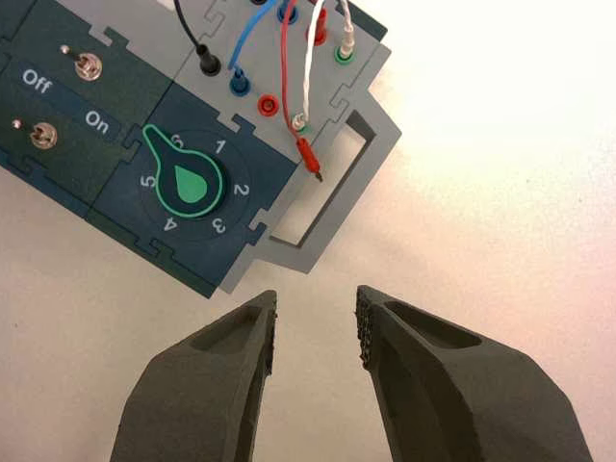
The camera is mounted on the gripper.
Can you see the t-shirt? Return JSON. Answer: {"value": false}
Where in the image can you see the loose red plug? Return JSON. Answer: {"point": [310, 155]}
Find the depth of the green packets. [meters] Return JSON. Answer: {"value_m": null}
